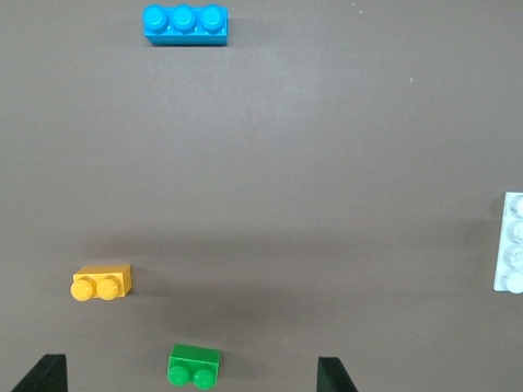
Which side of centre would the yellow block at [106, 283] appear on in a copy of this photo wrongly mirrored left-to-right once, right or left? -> Right
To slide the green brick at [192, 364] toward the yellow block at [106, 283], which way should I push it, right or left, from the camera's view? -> Left
